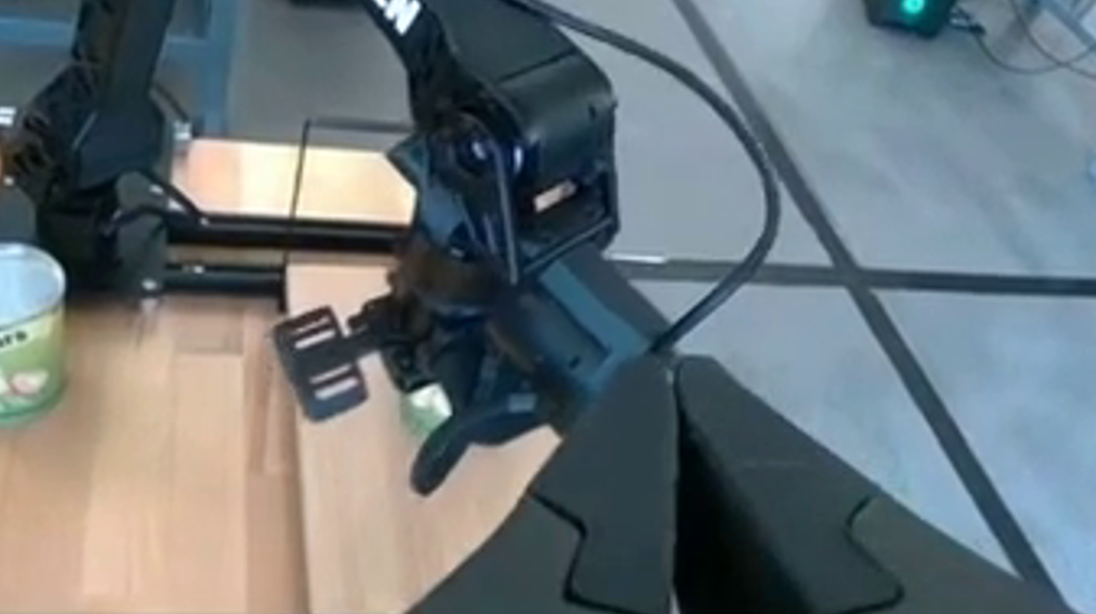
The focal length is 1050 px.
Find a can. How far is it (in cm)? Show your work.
Position in the image: (4, 284)
Edge pixels: (3, 245), (3, 423)
Apparent size = 423 - 245 = 178 px
True size ≈ 11.7 cm
Depth = focal length * true size / apparent size = 1050 * 11.7 / 178 = 69.0 cm
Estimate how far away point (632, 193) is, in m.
2.637
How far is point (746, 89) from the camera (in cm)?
321.1
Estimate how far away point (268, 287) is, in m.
0.829
